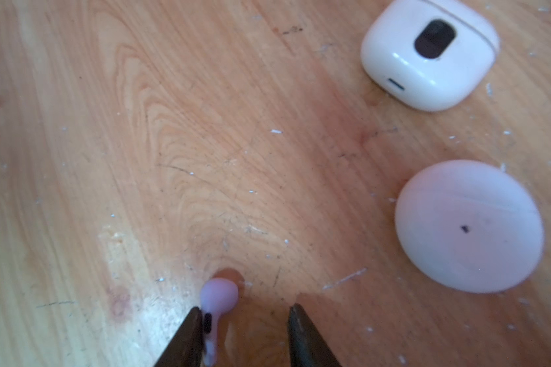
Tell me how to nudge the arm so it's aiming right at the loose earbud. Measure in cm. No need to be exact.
1 centimetre left and 1 centimetre up
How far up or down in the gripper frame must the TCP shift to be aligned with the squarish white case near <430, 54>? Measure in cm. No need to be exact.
9 centimetres up
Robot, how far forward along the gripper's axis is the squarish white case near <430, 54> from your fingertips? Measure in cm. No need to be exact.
5 centimetres
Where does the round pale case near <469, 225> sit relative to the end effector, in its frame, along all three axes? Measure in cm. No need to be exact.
9 centimetres right, 4 centimetres up and 1 centimetre forward
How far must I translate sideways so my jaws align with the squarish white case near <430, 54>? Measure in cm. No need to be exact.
8 centimetres right
